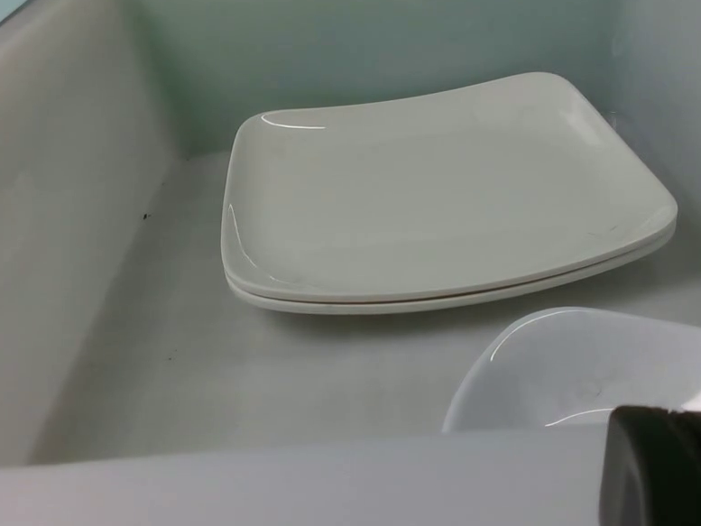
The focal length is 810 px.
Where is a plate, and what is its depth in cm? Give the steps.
Location: (475, 189)
Opposite edges: (222, 225), (641, 162)
Span in the image = sqrt((641 - 222)^2 + (225 - 162)^2) = 424 px
Real span: about 23.4 cm
Distance = focal length * real span / span in the image = 810 * 23.4 / 424 = 44.7 cm
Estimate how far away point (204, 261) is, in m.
0.47
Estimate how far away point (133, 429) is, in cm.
35.7
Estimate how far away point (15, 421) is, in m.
0.35
